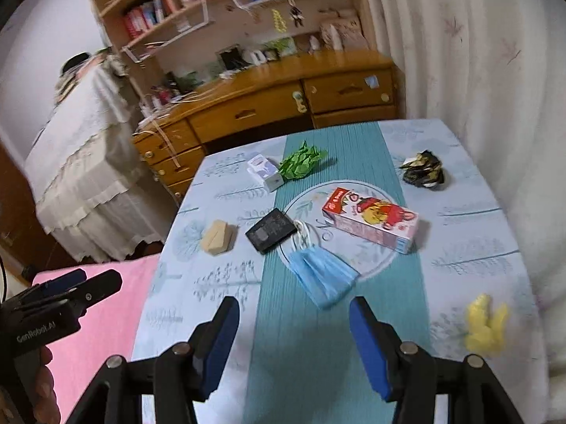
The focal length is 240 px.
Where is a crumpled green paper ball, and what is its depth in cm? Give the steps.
Pixel: (301, 161)
Opposite edges: (285, 177), (316, 146)
Size in the image = sqrt((316 - 285)**2 + (177 - 146)**2) = 44 px
Physical size ~ 8.3 cm
Distance = focal length * physical size / size in the image = 240 * 8.3 / 44 = 45.3 cm
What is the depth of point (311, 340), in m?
0.276
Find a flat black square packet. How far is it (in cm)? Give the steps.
Pixel: (271, 230)
Opposite edges: (253, 245), (288, 217)
Size in the image = sqrt((288 - 253)**2 + (245 - 217)**2) = 45 px
Physical size ~ 7.3 cm
Distance = focal length * physical size / size in the image = 240 * 7.3 / 45 = 38.9 cm
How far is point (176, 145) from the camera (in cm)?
92.4
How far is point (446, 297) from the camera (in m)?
0.255
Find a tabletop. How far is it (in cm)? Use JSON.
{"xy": [469, 220], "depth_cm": 30.2}
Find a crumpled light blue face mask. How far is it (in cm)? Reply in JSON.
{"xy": [322, 276], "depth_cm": 30.2}
